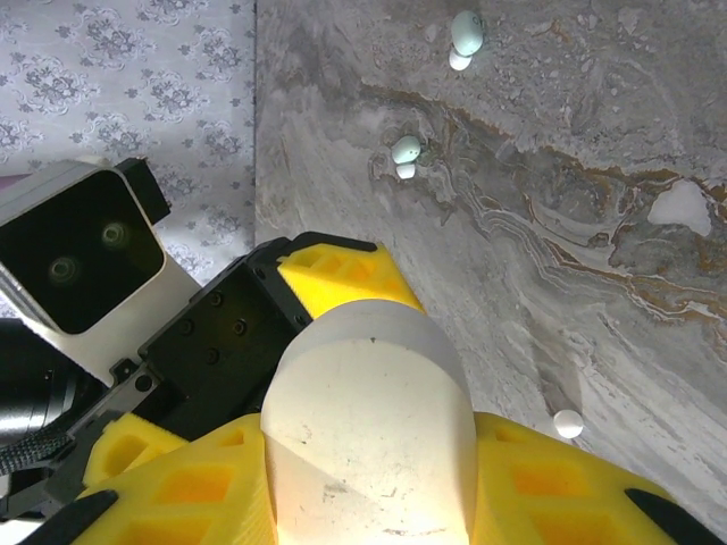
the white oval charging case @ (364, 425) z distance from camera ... 76 millimetres
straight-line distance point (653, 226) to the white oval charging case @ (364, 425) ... 152 millimetres
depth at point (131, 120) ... 566 millimetres
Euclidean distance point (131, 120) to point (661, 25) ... 585 millimetres
